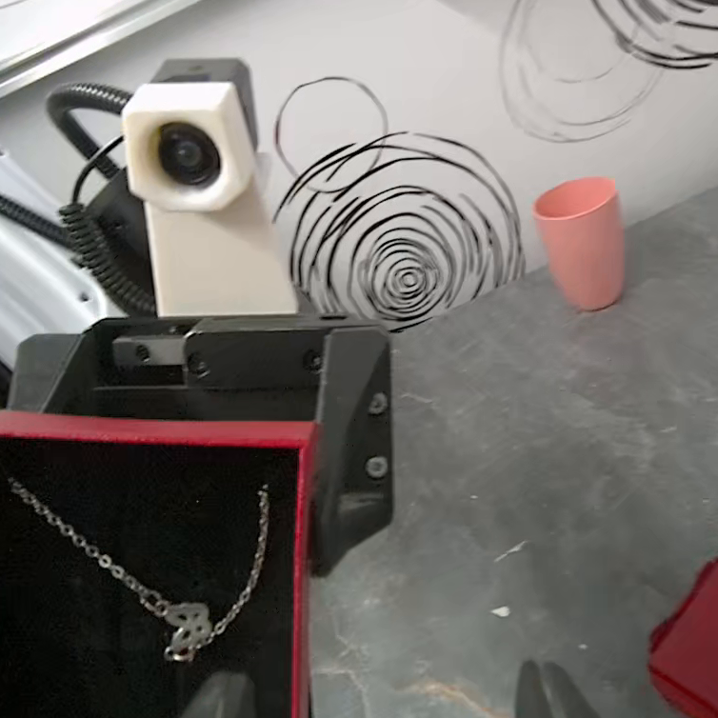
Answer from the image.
Would the pendant get closer to the centre if the camera's view shifted left?
yes
Tapping the pink cup on its left side as the camera sees it: will that move the pink cup away from the pendant?
yes
First claim: the pendant is closer to the camera than the pink cup. Second claim: the pink cup is closer to the camera than the pendant. Which should be accepted, the first claim or the second claim?
the first claim
In a list sorted by increasing x-coordinate, would an object exactly at the image centre come before or after the pink cup?
before
In a re-render with exponential distance fog, which would show stronger contrast, the pendant or the pink cup?
the pendant
